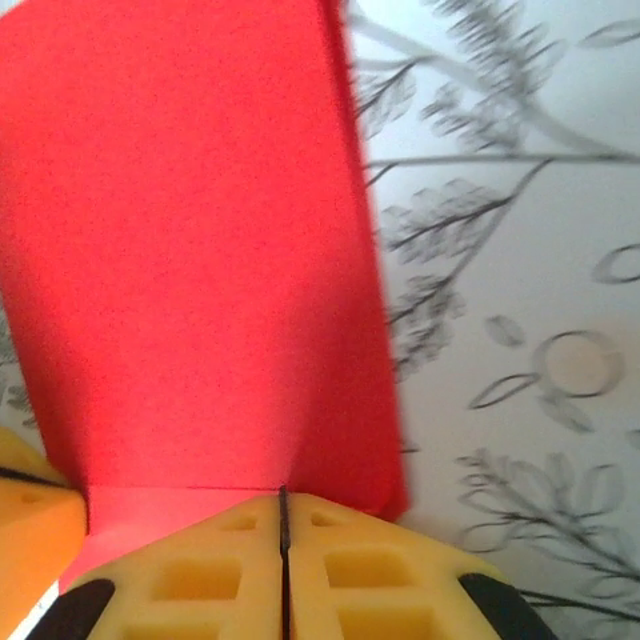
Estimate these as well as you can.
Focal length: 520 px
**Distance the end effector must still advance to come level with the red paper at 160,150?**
33 millimeters

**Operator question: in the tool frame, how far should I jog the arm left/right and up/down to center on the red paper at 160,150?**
23 millimeters to the left / 59 millimeters up

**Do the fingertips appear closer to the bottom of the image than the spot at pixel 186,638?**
no

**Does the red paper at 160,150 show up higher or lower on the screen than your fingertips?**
higher

